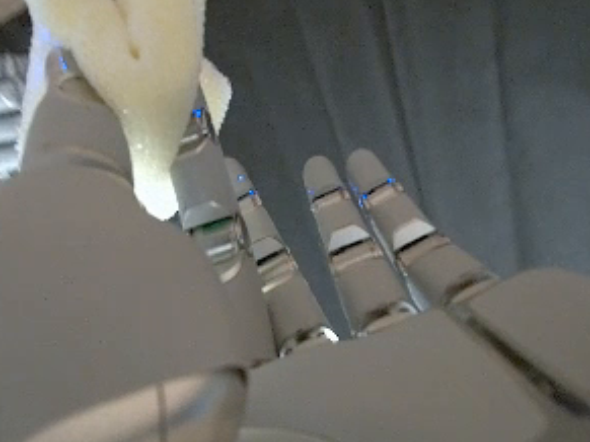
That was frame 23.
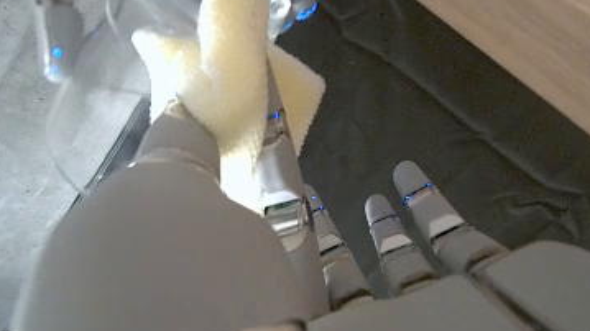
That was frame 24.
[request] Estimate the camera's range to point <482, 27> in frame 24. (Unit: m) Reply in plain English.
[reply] It's 0.444 meters away.
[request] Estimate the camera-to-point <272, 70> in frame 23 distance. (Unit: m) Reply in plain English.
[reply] Close to 0.601 meters.
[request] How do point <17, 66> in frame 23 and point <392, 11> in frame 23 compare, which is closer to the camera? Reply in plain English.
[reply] Point <17, 66> in frame 23 sits closer.
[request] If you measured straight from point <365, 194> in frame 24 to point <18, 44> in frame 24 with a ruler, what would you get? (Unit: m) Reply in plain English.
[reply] My estimate is 0.758 meters.
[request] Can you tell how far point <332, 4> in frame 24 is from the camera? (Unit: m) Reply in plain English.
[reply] Approximately 0.647 meters.
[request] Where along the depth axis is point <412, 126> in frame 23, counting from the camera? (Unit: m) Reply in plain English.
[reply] Maybe 0.579 meters.
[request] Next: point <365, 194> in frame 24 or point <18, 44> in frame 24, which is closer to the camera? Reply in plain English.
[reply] Point <365, 194> in frame 24 sits closer.
